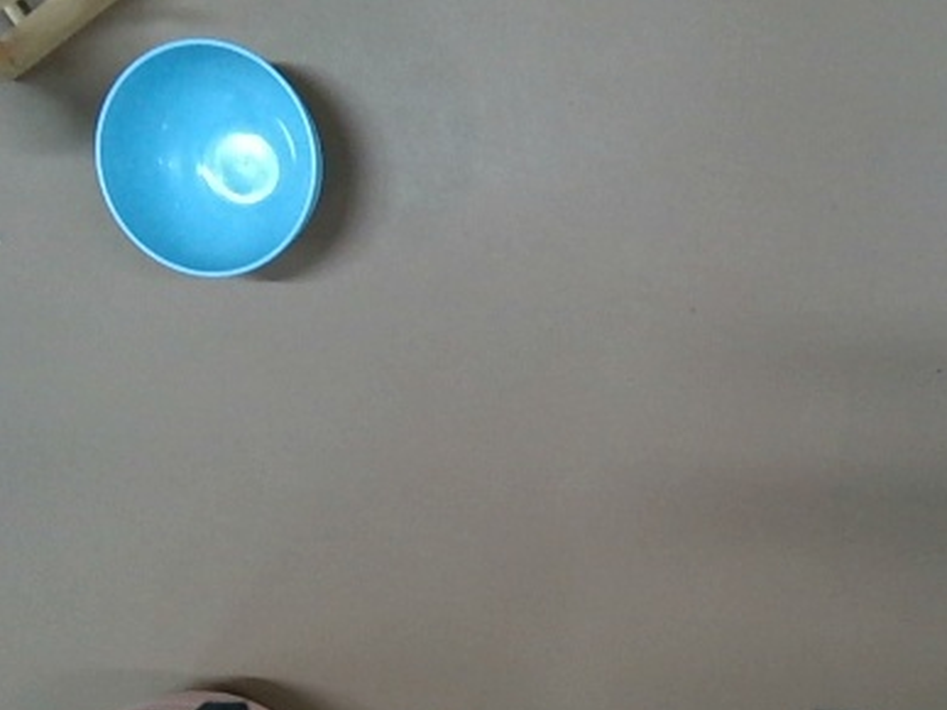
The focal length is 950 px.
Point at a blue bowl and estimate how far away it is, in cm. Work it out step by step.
Position in the image: (206, 138)
Edge pixels: (129, 236), (284, 81)
Size in pixels = √((284 − 129)² + (236 − 81)²) = 219 px
True size ≈ 13.3 cm
Depth = focal length × true size / size in pixels = 950 × 13.3 / 219 = 57.7 cm
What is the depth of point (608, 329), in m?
0.603
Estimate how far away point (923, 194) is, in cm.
57.4
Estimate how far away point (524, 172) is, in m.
0.589
